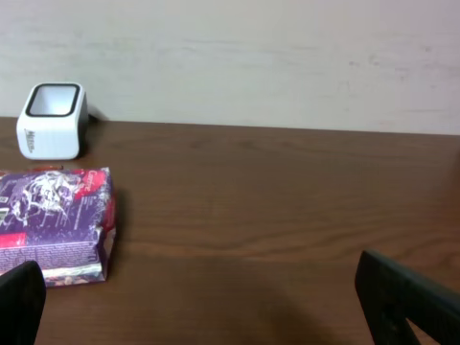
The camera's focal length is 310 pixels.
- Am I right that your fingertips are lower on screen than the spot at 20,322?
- No.
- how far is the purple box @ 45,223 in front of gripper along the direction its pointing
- Approx. 15.3 centimetres.
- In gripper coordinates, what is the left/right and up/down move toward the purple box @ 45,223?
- Left 12.9 centimetres, then down 8.2 centimetres.
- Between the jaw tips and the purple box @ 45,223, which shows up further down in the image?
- The jaw tips.
